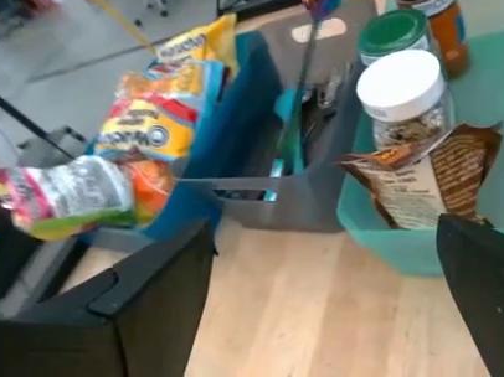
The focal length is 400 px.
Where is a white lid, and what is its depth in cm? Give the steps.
Location: (401, 86)
Opposite edges: (359, 97), (441, 74)
Size in pixels = sqrt((441 - 359)**2 + (97 - 74)**2) = 85 px
Real size ~ 4.2 cm
Depth = focal length * real size / size in pixels = 400 * 4.2 / 85 = 19.8 cm
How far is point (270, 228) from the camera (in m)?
0.33
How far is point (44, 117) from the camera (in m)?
3.58
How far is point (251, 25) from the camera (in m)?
0.61
